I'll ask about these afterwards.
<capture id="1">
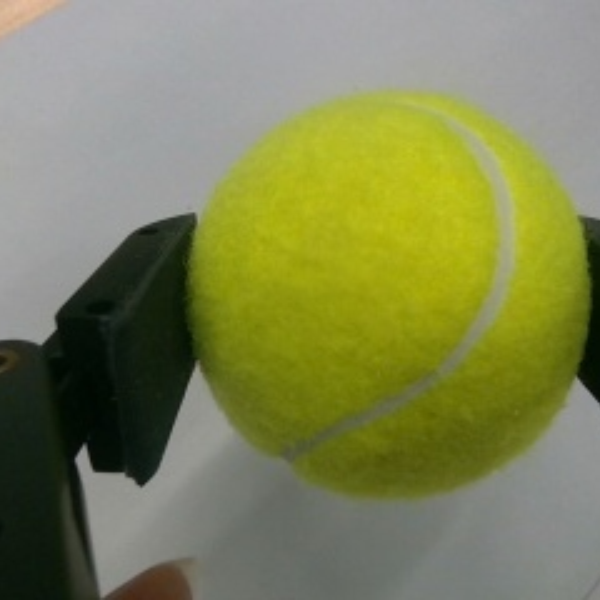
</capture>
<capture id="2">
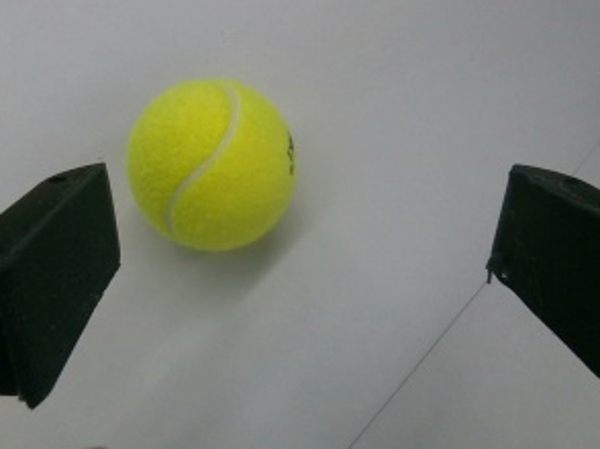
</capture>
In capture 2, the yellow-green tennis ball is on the left.
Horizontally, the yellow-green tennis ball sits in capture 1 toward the right.
